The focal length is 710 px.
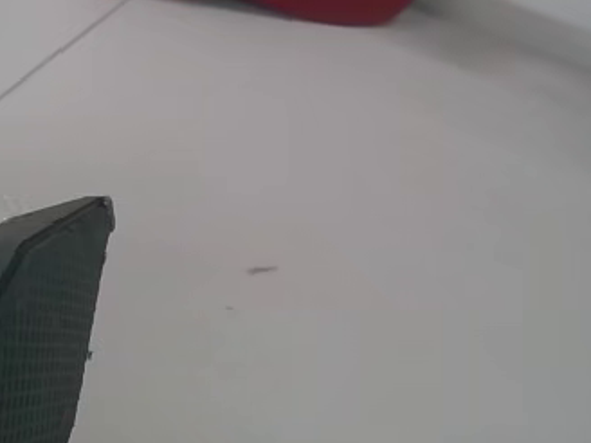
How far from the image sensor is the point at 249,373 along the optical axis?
0.844 feet

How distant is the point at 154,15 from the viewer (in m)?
0.417

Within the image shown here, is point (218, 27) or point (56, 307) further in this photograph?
point (218, 27)

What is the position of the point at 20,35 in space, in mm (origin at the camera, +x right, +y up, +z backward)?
(-149, 101, -375)

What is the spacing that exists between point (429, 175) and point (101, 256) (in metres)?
0.275

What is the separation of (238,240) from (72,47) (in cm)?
15.9

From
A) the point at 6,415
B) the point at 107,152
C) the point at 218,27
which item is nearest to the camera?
the point at 6,415

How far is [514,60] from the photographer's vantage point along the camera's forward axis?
0.456 metres

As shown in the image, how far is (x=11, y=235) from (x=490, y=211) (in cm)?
29.4

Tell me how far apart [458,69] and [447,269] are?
17.5 centimetres

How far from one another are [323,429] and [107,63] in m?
0.227

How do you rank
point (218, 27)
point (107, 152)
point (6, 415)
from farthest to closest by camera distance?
point (218, 27) → point (107, 152) → point (6, 415)

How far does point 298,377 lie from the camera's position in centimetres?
26.0

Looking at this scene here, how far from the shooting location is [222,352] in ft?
0.856

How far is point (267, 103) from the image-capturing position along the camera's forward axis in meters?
0.375

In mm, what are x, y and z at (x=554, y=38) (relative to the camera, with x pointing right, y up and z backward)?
(181, 128, -486)

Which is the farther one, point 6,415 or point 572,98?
point 572,98

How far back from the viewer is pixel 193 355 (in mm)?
257

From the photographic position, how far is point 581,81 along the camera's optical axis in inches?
17.78

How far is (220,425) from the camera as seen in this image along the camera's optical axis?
0.240 metres

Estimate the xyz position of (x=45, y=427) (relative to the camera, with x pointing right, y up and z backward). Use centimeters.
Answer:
(-2.7, -2.2, -7.7)

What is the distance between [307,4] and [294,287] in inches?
8.87

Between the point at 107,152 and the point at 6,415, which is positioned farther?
the point at 107,152
